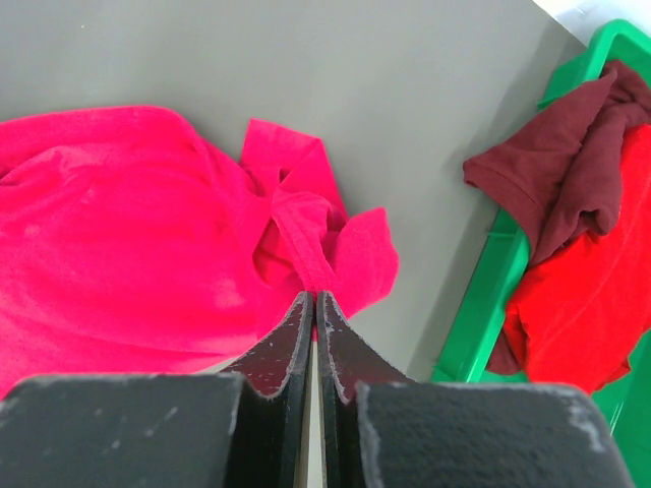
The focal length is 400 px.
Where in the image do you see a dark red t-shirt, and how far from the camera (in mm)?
(570, 173), 280 mm

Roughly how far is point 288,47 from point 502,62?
193mm

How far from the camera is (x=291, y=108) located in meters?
0.307

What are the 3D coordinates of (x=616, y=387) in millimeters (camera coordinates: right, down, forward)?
(300, 145, 406)

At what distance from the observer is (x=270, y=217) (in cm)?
29.0

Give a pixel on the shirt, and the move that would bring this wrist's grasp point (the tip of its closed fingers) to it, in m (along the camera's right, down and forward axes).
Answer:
(133, 234), offset (-0.129, -0.029, 0.125)

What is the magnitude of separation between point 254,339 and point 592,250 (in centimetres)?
25.2

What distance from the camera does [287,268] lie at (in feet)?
0.976

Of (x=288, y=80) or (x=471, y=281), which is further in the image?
(x=471, y=281)

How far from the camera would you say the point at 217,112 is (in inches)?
11.54

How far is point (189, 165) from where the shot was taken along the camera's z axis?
279mm

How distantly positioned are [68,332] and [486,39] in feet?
1.317

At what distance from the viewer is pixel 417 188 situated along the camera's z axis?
1.110ft

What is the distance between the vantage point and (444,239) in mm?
348

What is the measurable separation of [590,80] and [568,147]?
5.9 centimetres

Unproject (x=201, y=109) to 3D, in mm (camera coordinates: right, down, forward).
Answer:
(-90, -101, 290)

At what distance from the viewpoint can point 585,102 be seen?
29.5cm

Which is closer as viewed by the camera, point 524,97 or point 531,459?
point 531,459
